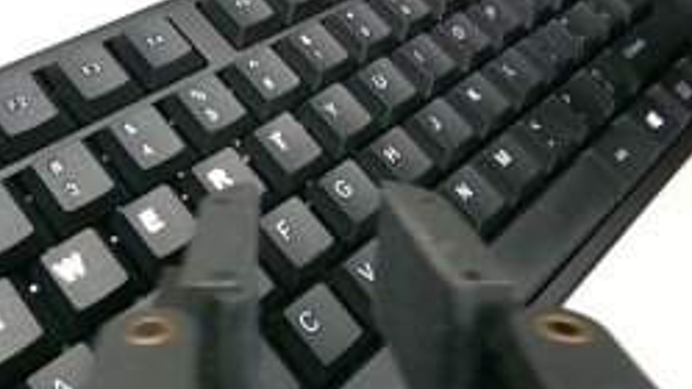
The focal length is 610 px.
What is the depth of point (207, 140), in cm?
14.3
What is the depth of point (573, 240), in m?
0.160
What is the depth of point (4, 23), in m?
0.172
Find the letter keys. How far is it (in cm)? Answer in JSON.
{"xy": [293, 156], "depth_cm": 14.6}
